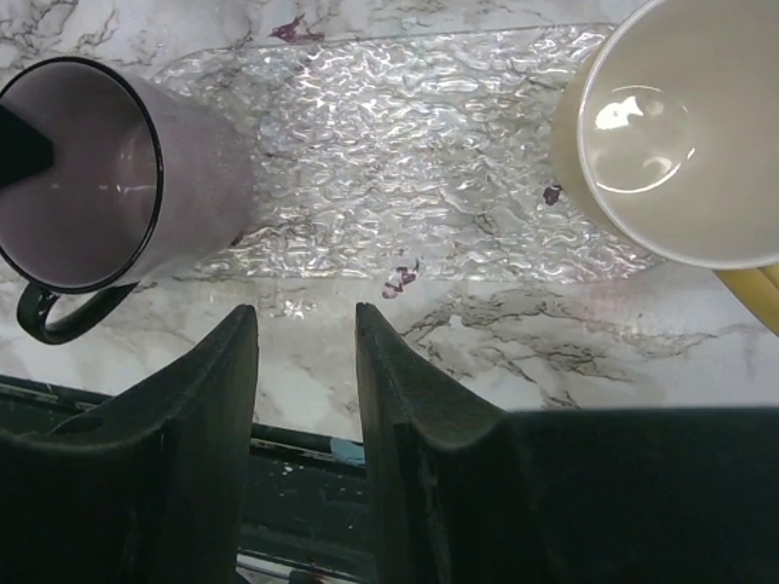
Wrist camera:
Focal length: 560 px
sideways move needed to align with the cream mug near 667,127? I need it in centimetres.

right by 15.8cm

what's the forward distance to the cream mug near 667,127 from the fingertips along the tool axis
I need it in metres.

about 0.118m

